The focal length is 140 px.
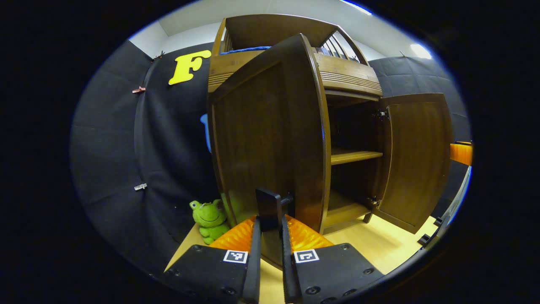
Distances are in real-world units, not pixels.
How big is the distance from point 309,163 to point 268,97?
9.6 cm

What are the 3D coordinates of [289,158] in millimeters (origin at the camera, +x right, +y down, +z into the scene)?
(21, 5, 135)

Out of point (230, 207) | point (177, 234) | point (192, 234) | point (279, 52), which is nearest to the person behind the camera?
point (279, 52)

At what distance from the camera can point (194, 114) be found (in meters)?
0.67

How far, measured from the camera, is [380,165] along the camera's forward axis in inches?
14.20

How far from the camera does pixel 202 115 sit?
0.69 m

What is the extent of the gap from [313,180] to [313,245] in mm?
64

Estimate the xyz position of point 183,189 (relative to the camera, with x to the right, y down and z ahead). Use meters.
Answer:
(-0.561, 0.262, 0.734)

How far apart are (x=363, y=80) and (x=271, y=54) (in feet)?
1.24

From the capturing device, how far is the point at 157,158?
640 mm

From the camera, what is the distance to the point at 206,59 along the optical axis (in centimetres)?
60.0

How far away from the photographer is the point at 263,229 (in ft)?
0.38

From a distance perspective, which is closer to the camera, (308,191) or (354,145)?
(308,191)

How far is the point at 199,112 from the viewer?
2.218 feet

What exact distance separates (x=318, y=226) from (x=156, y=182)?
956 millimetres

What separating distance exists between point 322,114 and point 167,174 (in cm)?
92.9

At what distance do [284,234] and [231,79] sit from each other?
260 millimetres

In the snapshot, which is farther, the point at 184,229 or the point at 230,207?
the point at 184,229

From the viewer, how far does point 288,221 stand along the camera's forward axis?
4.40 inches

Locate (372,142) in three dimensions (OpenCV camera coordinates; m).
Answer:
(0.388, -0.049, 0.394)

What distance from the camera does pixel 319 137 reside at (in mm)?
102

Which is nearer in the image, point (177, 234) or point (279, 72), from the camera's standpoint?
point (279, 72)

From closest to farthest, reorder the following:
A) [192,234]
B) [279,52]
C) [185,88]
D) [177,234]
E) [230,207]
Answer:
1. [279,52]
2. [230,207]
3. [192,234]
4. [185,88]
5. [177,234]
